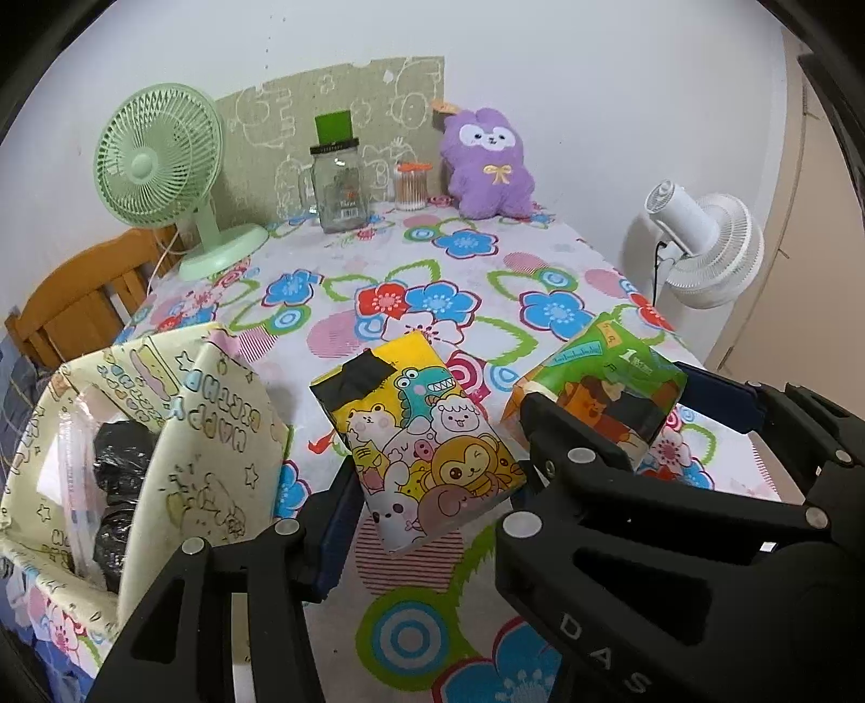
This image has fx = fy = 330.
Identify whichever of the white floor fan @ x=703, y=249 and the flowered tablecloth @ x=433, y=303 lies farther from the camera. white floor fan
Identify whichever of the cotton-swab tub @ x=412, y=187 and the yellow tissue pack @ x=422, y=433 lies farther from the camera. cotton-swab tub
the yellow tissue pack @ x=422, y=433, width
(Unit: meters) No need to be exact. 0.05
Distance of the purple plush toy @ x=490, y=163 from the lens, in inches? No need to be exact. 16
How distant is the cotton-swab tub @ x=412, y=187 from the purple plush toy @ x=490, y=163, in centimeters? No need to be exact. 13
